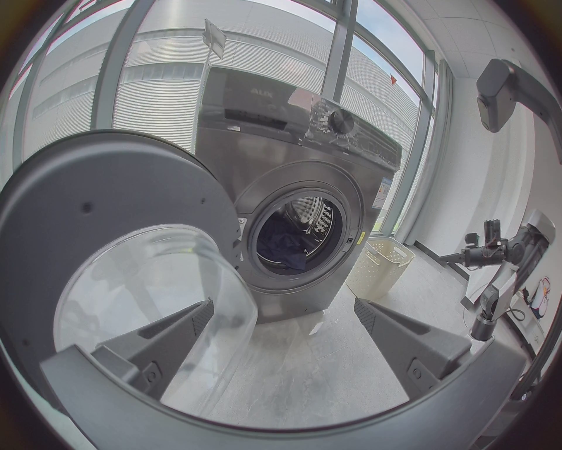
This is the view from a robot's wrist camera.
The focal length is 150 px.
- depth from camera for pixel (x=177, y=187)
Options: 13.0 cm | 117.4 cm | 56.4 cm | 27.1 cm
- 13.0 cm
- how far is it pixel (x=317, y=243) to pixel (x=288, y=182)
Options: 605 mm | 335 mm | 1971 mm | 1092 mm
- 335 mm
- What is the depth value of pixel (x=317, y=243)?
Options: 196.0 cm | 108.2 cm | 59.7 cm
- 59.7 cm
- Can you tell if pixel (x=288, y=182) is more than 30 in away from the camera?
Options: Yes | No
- No
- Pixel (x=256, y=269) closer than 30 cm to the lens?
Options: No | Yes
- No
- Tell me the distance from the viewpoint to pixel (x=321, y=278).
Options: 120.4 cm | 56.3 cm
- 56.3 cm
